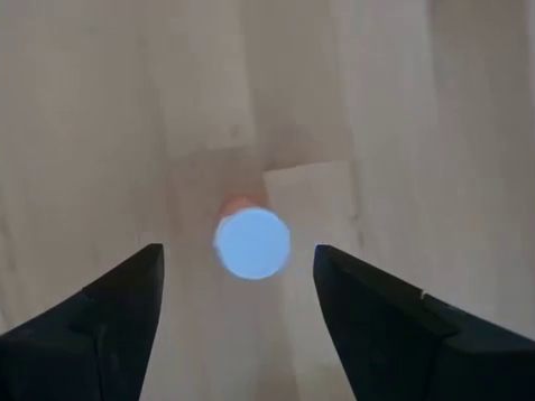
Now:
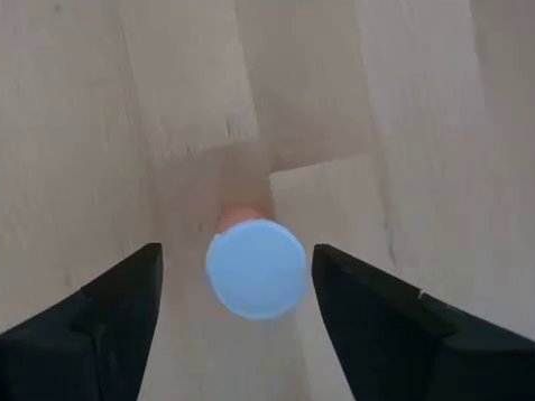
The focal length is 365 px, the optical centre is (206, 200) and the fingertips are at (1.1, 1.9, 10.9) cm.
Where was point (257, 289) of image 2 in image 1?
[253, 259]
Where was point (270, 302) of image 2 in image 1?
[263, 269]
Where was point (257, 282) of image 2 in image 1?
[253, 254]
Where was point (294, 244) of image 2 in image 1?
[282, 228]
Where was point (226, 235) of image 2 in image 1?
[230, 221]
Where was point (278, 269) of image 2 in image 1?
[269, 245]
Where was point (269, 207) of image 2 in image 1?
[264, 199]
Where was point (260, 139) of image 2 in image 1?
[256, 143]
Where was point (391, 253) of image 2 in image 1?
[361, 240]
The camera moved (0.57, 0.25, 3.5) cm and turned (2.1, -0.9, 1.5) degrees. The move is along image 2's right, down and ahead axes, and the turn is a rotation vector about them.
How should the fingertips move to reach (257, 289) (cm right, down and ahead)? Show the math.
Match in image 1: (253, 259)
Lens distortion: small
Corrected for the turn = (253, 259) rotated by (-2.1, 0.9, -1.5) degrees = (261, 272)
Parallax in y = 272 - 289 = -17 px
Pixels from centre = 272 - 200 = 72 px
Depth = (focal length · move down - pixels from centre · move ahead) / parallax = (365 · 0.25 - 72 · 3.5) / (-17) = (91.25 - 252) / (-17) = -160.75 / (-17) = 9.5 cm
Right of the camera = (x - centre x) · depth / focal length = (257 - 206) · 9.5 / 365 = 1.3 cm
Down from the camera = (y - centre y) · depth / focal length = (289 - 200) · 9.5 / 365 = 2.3 cm
Offset = (right, down, depth) - fingertips = (1.3, 2.3, 9.5) - (1.1, 1.9, 10.9) = (0.2, 0.4, -1.4) cm
Between the fingers? yes
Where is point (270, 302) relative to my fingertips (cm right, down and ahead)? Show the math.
Match in image 1: (263, 269)
Lens distortion: small, but the point shifts too little to triangulate reliably
Estimated depth ≈ 9.6 cm
Right of the camera = (x - centre x) · depth / focal length = (270 - 206) · 9.6 / 365 = 1.7 cm
Down from the camera = (y - centre y) · depth / focal length = (302 - 200) · 9.6 / 365 = 2.7 cm
Offset = (right, down, depth) - fingertips = (1.7, 2.7, 9.6) - (1.1, 1.9, 10.9) = (0.6, 0.8, -1.3) cm
Between the fingers? yes
